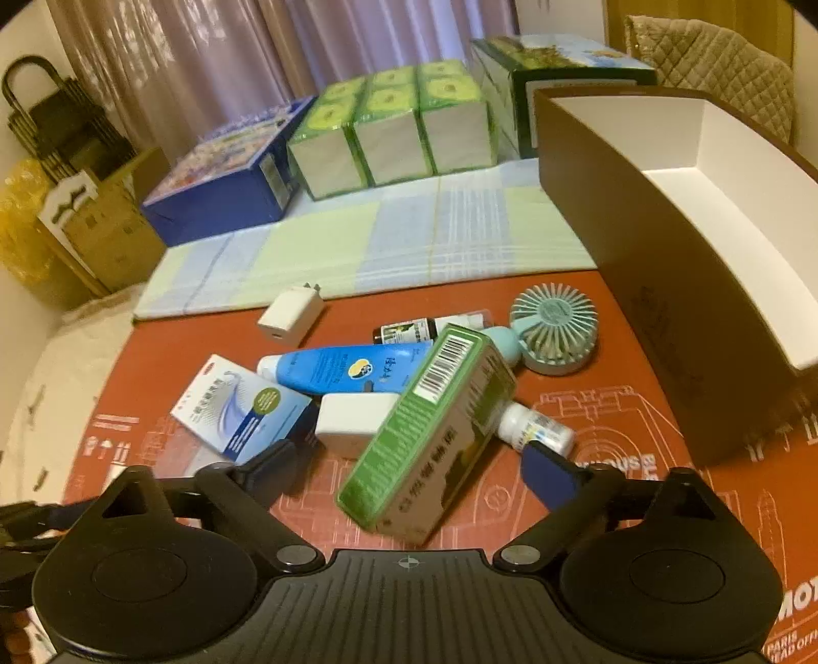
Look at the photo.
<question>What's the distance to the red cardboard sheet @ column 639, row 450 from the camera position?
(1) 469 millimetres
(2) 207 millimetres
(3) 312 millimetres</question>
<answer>2</answer>
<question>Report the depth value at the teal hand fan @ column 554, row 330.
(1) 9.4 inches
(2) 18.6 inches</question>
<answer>1</answer>
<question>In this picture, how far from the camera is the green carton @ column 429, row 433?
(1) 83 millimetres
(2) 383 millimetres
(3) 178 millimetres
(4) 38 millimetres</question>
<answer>3</answer>
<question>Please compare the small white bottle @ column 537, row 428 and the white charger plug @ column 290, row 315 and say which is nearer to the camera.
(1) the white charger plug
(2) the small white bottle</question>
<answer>2</answer>
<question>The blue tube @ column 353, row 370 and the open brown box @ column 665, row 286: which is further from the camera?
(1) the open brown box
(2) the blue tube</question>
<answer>2</answer>
